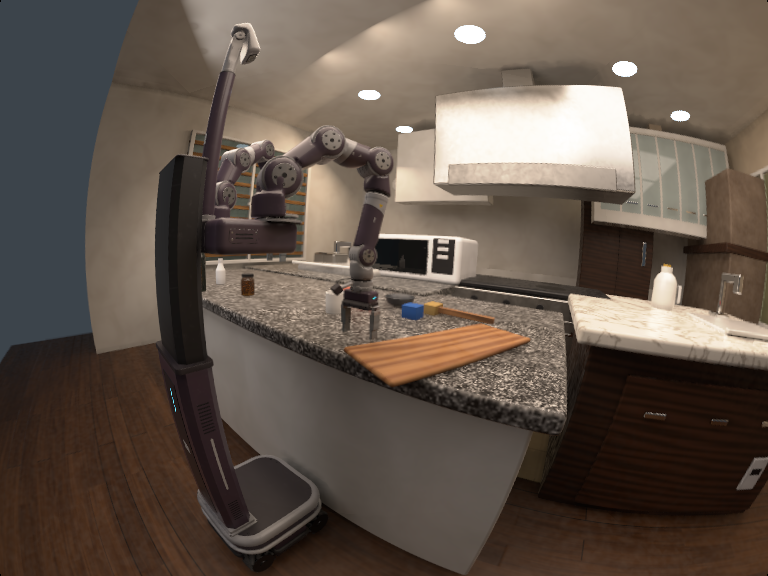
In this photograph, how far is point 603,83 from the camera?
1.788 meters

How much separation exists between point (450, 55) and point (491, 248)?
298.3 cm

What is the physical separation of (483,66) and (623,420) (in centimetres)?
305.4

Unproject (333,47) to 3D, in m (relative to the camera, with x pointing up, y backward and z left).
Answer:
(2.250, -2.014, 0.472)

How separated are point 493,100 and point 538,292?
1758 mm

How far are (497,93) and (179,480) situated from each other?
3.650 m

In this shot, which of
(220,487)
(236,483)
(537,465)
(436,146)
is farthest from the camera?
(436,146)

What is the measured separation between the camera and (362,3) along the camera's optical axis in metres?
1.416

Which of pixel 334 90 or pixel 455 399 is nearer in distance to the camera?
pixel 455 399

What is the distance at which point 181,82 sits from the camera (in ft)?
7.002

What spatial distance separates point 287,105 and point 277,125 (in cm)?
59.5

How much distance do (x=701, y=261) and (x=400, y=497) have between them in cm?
404.5

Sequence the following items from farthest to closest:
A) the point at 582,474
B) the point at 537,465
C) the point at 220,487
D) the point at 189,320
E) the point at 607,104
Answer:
the point at 607,104
the point at 537,465
the point at 582,474
the point at 220,487
the point at 189,320

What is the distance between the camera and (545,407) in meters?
0.495

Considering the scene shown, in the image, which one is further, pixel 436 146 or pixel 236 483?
pixel 436 146

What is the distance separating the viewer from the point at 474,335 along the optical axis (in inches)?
36.89

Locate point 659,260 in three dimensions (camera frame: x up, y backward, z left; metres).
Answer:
(0.400, -2.825, -4.008)

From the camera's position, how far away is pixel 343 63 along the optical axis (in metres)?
2.304

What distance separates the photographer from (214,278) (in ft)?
6.766

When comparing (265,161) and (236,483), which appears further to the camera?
(265,161)

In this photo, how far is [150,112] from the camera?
214.0cm

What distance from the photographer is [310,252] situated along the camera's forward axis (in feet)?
15.552

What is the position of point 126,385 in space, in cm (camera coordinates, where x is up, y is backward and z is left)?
(-84.4, -169.1, 223.0)
